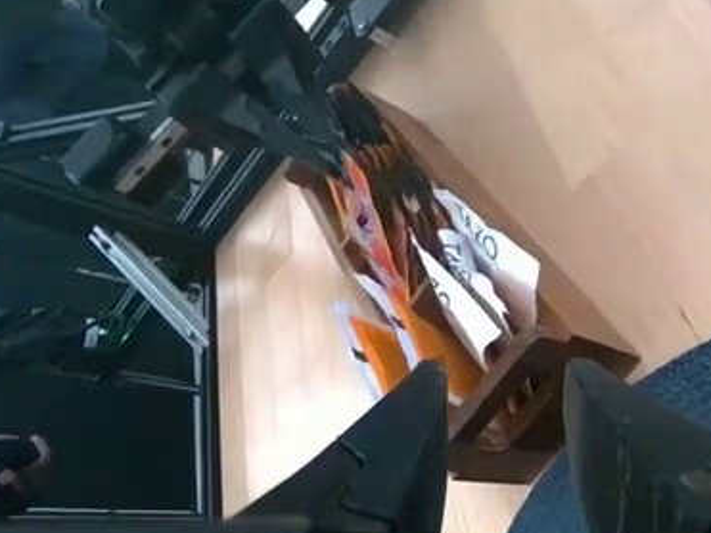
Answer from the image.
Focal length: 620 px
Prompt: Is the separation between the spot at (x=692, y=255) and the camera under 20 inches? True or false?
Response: True.

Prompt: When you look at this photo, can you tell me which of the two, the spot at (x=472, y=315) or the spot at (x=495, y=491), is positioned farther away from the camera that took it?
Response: spot at (x=495, y=491)

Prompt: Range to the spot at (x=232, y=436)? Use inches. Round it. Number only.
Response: 20

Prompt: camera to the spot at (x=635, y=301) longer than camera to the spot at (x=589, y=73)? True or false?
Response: False.

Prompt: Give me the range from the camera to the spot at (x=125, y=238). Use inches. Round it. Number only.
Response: 25

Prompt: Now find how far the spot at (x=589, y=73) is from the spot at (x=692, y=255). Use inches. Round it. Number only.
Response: 5

